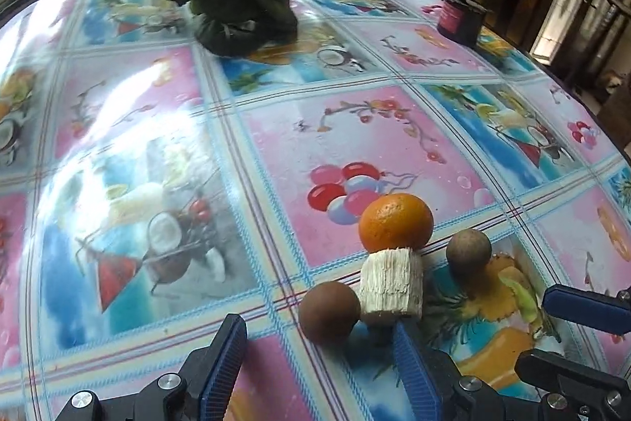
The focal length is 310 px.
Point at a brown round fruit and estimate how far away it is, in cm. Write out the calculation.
Location: (330, 317)
Edges: (312, 342), (345, 284)
Apparent size = sqrt((345 - 312)^2 + (342 - 284)^2) = 67 px
Real size: about 2.5 cm
Distance = focal length * real size / apparent size = 310 * 2.5 / 67 = 11.6 cm
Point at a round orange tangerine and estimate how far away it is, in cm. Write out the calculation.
Location: (396, 222)
Edges: (358, 225), (433, 220)
Apparent size = sqrt((433 - 358)^2 + (225 - 220)^2) = 75 px
Real size: about 3.3 cm
Distance = focal length * real size / apparent size = 310 * 3.3 / 75 = 13.6 cm
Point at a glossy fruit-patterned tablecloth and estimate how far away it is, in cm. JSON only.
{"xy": [128, 169], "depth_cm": 16.6}
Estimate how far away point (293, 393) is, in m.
0.118
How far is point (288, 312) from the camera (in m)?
0.134
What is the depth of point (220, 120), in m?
0.190
